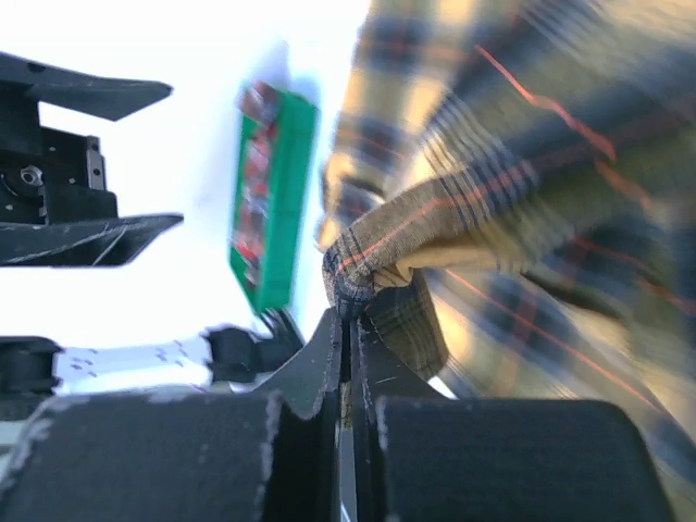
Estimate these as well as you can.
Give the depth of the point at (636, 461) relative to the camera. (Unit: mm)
32 millimetres
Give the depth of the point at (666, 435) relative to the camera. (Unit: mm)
228 millimetres
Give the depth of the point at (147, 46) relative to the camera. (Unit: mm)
705 millimetres
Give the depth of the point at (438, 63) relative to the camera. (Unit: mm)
404 millimetres
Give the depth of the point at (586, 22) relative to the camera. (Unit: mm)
270 millimetres
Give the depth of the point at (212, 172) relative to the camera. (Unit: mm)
844 millimetres
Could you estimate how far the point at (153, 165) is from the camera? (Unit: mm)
790 millimetres
